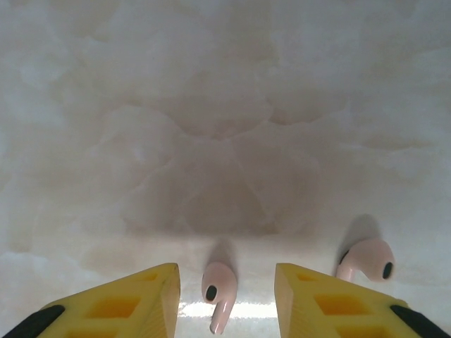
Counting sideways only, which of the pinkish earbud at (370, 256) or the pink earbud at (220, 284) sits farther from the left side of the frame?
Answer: the pinkish earbud
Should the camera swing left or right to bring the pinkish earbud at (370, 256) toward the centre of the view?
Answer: right
